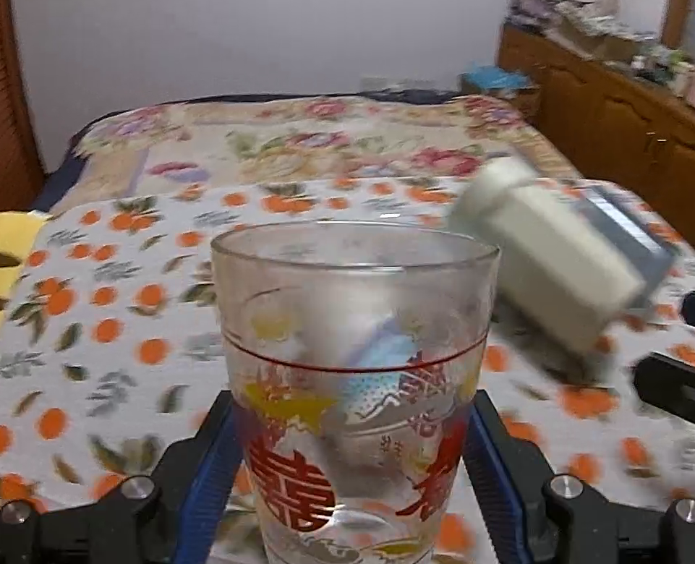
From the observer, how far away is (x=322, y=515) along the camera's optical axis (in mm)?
87

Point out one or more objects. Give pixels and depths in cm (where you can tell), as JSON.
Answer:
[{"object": "floral blanket", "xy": [302, 137], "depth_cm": 112.4}, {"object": "clear glass cup", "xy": [354, 404]}, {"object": "cluttered wooden cabinet", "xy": [650, 131], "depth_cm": 128.4}]

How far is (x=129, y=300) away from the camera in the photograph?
0.283 meters

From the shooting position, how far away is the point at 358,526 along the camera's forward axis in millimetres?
88

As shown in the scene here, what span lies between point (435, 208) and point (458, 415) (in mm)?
336

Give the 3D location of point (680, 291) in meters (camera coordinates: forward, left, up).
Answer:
(0.348, -0.328, -0.009)

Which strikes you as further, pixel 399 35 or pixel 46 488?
pixel 399 35

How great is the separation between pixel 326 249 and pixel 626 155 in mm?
1770

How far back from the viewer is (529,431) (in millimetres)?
234

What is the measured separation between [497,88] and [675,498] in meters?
1.958

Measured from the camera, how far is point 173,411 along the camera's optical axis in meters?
0.226

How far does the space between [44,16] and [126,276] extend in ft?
6.698

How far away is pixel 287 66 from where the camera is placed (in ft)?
6.431

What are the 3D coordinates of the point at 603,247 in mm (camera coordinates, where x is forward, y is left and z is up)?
(257, -168, 23)

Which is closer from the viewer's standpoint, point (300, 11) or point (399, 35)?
point (300, 11)

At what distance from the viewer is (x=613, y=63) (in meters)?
1.467

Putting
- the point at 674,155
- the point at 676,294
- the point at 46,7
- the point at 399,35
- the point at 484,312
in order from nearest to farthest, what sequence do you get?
the point at 484,312, the point at 676,294, the point at 674,155, the point at 46,7, the point at 399,35

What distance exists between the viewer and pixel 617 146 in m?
1.456
